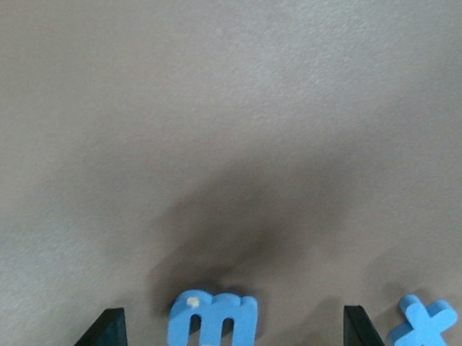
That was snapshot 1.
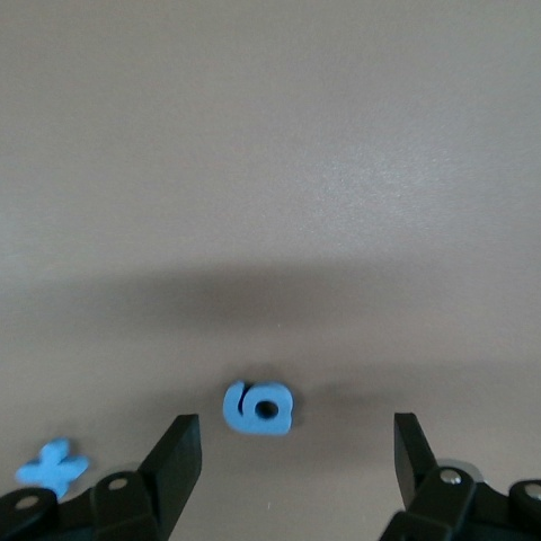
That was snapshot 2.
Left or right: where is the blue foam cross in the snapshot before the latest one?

right

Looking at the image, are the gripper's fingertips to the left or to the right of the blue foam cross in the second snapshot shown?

right

